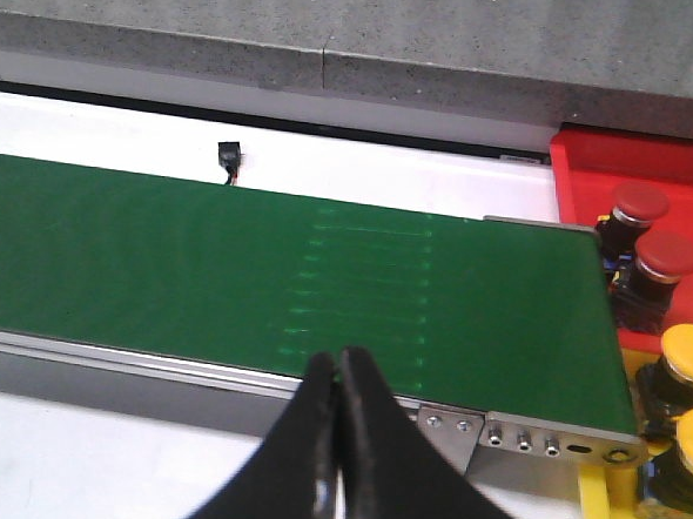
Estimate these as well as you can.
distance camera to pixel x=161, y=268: 14.2 inches
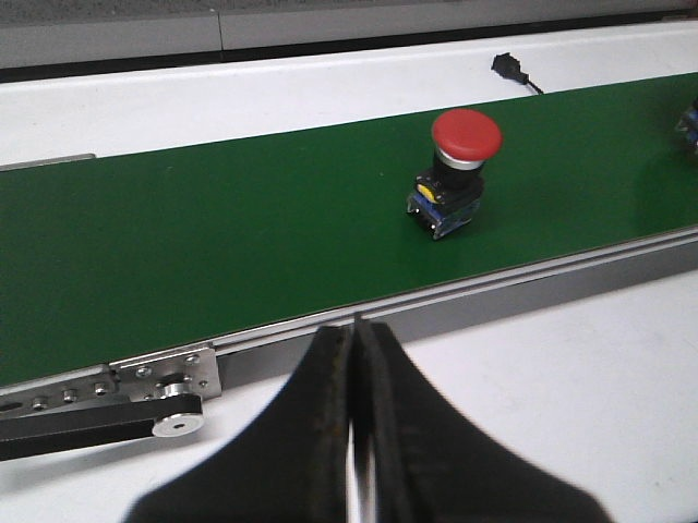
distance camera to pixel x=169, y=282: 12.0 inches
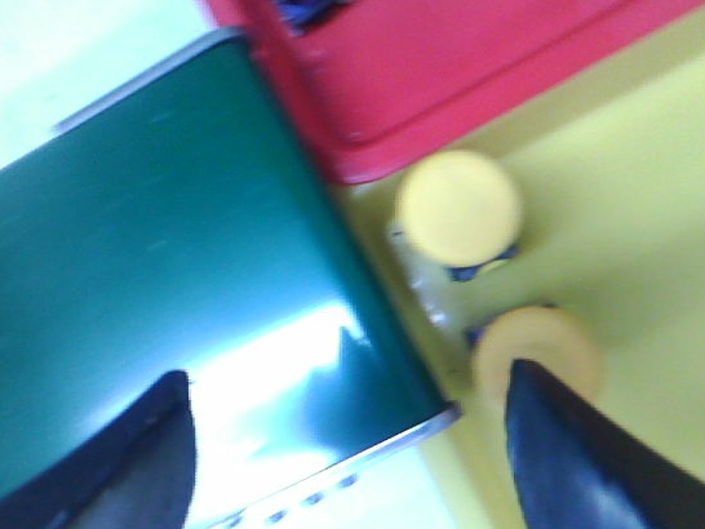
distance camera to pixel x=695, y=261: 10.3 inches
